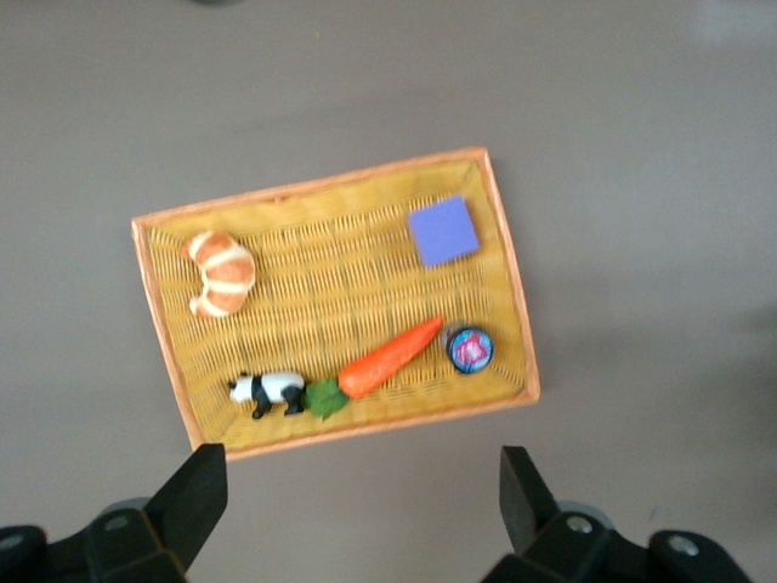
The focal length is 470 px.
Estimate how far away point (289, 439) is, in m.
0.526
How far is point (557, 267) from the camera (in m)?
0.571
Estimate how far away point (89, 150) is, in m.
0.564
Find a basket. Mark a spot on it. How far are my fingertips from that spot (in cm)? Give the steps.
Where the fingertips would meet: pixel (362, 474), depth ~ 16.4 cm
Basket: pixel (344, 282), depth ~ 56.7 cm
Ahead = object depth - fingertip depth = 56.7 - 16.4 = 40.3 cm
Right of the fingertips ~ -4.7 cm
Down from the fingertips ~ -7.9 cm
Total distance = sqrt(ahead**2 + right**2 + down**2) = sqrt(40.3**2 + (-4.7)**2 + (-7.9)**2) = 41.3 cm
